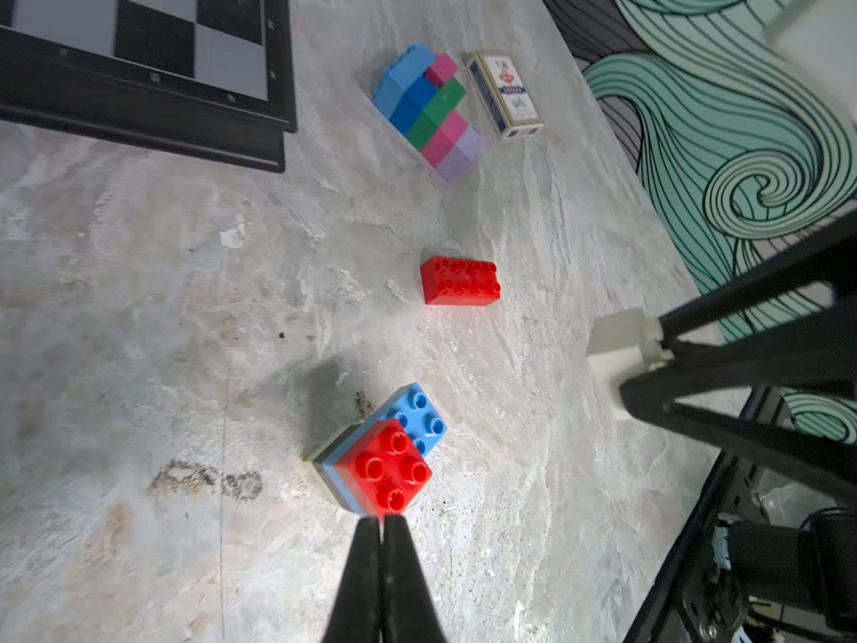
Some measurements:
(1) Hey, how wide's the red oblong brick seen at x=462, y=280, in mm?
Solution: It measures about 35 mm.
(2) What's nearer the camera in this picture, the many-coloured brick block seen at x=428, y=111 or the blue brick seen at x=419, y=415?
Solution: The blue brick is the nearer one.
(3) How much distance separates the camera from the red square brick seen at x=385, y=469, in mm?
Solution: The red square brick seen at x=385, y=469 sits about 170 mm away.
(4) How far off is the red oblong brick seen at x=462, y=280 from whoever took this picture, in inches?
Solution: 11 in from the camera.
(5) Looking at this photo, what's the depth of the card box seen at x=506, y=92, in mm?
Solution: 392 mm, roughly.
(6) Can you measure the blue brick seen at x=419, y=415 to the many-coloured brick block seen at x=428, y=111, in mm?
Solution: About 246 mm, straight-line.
